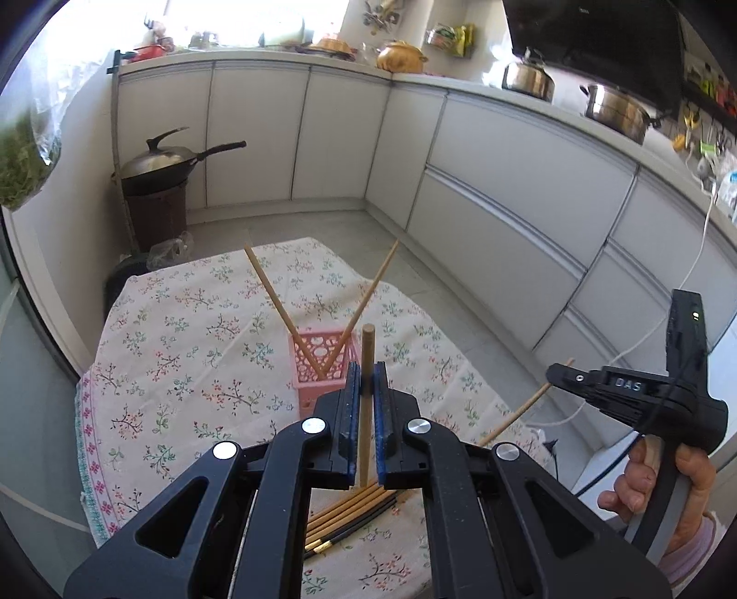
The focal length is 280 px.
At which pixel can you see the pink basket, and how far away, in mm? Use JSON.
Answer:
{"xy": [323, 369], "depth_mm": 326}

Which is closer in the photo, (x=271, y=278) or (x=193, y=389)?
(x=193, y=389)

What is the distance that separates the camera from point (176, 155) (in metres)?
0.68

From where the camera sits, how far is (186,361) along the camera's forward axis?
34.5 cm

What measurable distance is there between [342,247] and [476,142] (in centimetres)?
69.1

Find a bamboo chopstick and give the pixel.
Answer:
(366, 406)

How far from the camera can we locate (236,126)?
0.90m

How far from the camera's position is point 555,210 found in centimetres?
62.9

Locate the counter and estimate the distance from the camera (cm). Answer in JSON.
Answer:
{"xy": [184, 332], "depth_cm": 37.6}

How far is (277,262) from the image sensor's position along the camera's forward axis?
1.816 feet

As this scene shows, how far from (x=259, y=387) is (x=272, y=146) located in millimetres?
1071

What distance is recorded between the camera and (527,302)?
2.547ft

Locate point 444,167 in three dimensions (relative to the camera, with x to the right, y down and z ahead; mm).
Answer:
(283, -497, 953)

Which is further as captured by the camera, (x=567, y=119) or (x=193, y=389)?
(x=567, y=119)

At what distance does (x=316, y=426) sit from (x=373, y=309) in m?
0.45

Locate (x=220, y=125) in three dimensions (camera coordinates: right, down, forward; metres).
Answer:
(-0.588, -0.699, 0.855)

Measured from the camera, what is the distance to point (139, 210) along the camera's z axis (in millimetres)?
690

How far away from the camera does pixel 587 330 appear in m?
0.60

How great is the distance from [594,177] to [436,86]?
691 millimetres

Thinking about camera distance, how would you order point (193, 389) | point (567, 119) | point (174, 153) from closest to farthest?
point (193, 389) → point (567, 119) → point (174, 153)
